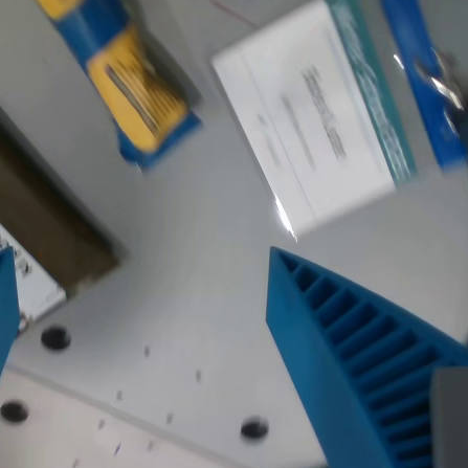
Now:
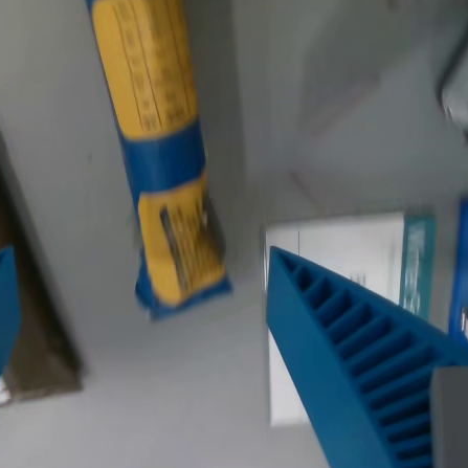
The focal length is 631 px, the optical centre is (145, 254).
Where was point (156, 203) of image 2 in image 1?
[100, 65]
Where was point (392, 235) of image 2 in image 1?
[321, 20]
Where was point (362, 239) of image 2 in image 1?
[298, 35]
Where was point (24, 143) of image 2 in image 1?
out of view
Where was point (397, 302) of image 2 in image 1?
[353, 80]
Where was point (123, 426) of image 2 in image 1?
[167, 285]
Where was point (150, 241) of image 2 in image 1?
[110, 100]
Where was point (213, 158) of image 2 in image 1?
[141, 16]
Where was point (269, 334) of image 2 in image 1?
[255, 155]
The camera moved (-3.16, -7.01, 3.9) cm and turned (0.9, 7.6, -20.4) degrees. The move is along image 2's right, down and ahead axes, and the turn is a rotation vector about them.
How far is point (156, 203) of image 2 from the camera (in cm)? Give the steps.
Same point in image 1: (100, 65)
Lens distortion: small
With the camera's turn undone = (100, 65) rotated by (-0.9, -7.6, 20.4) degrees = (85, 55)
Disparity in y = 55 - 203 = -148 px
Pixels from centre = 55 - 254 = -199 px
Depth = (focal length × move down - pixels from centre × move ahead) / disparity = (631 × (-7.01) - (-199) × 3.9) / (-148) = (-4423.31 - (-776.1)) / (-148) = -3647.21 / (-148) = 24.6 cm
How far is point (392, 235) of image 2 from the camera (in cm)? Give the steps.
Same point in image 1: (321, 20)
Lens distortion: small
With the camera's turn undone = (321, 20) rotated by (-0.9, -7.6, 20.4) degrees = (300, 97)
Disparity in y = 97 - 235 = -138 px
Pixels from centre = 97 - 254 = -157 px
Depth = (focal length × move down - pixels from centre × move ahead) / disparity = (631 × (-7.01) - (-157) × 3.9) / (-138) = (-4423.31 - (-612.3)) / (-138) = -3811.01 / (-138) = 27.6 cm
